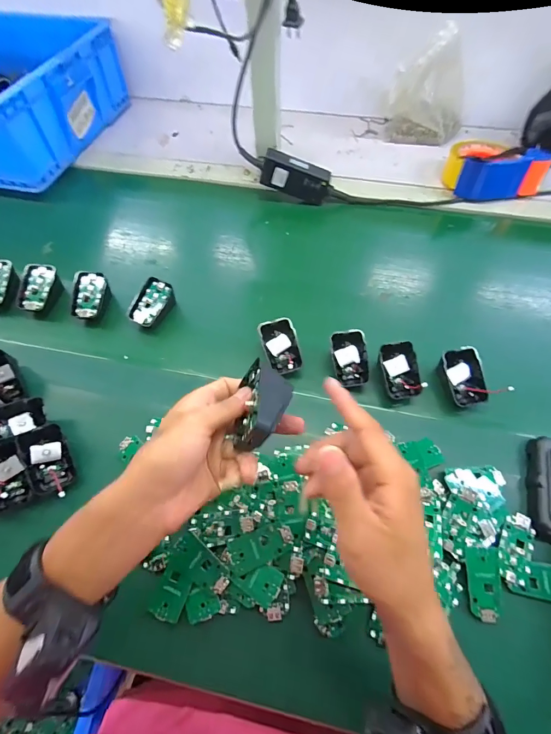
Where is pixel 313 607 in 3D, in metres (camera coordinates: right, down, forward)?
(0.036, 0.229, 0.341)

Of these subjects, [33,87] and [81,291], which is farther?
[33,87]

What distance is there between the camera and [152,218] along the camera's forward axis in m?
0.836

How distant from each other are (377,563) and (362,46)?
1.107m

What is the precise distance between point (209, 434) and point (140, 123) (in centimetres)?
83.9

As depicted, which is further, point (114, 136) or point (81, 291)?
point (114, 136)

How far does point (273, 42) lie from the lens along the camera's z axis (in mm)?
501

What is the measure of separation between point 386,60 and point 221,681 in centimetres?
121.0

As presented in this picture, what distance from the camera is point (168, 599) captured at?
1.139 feet

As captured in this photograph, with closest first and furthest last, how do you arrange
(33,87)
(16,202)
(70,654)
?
(70,654), (33,87), (16,202)

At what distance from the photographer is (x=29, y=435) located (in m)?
0.386

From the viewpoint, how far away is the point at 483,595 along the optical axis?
1.116 feet

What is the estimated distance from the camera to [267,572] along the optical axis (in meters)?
0.346

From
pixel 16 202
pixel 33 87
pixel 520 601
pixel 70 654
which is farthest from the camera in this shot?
pixel 16 202

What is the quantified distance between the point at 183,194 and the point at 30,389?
1.899 ft

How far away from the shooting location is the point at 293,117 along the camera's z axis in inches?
30.53

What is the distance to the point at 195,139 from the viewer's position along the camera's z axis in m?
0.765

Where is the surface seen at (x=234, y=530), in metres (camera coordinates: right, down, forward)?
(-0.041, 0.164, 0.361)

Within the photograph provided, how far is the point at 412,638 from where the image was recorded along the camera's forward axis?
222mm

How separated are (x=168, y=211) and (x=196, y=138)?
0.537 feet

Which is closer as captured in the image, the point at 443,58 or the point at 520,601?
the point at 520,601

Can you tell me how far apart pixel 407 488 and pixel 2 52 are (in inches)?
61.08

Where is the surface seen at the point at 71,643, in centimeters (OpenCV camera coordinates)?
(-11.7, 16.0, 20.7)
